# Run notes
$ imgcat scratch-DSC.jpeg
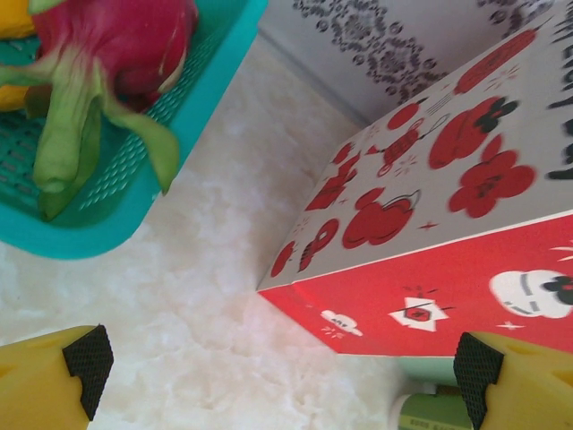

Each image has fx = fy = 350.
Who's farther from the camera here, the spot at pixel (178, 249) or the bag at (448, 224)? spot at pixel (178, 249)
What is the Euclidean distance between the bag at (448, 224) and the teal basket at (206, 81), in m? 0.160
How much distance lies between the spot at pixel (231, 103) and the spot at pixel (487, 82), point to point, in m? 0.224
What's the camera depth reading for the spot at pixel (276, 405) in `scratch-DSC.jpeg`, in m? 0.296
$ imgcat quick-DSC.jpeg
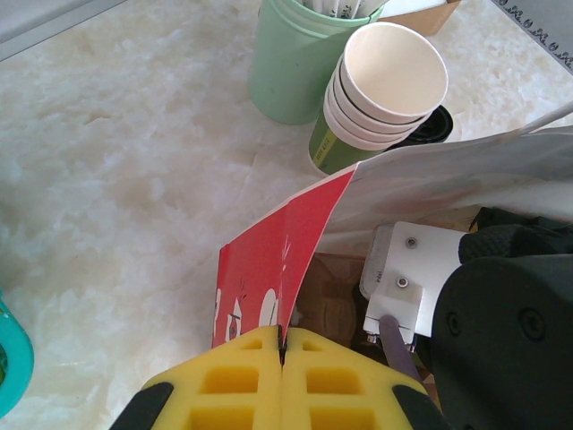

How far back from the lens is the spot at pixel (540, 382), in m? 0.061
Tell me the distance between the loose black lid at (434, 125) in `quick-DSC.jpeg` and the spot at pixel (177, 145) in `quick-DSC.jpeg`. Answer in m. 0.296
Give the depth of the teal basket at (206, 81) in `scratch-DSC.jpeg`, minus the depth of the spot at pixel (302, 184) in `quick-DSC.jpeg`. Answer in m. -0.189
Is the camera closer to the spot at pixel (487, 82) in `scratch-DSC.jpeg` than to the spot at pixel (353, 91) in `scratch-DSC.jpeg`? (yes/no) Yes.
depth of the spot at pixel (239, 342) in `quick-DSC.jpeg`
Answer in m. 0.082
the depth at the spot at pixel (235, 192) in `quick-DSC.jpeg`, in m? 0.386
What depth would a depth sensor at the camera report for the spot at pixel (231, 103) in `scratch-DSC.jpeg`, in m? 0.355
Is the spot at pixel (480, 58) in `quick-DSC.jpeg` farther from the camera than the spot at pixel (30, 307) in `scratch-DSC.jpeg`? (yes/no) Yes.
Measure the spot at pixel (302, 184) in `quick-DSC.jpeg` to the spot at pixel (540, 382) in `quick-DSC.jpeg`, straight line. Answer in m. 0.349
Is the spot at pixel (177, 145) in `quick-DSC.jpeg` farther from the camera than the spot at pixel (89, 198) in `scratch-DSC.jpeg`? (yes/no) Yes.
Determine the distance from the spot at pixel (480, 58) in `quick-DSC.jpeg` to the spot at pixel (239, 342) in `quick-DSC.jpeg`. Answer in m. 0.596
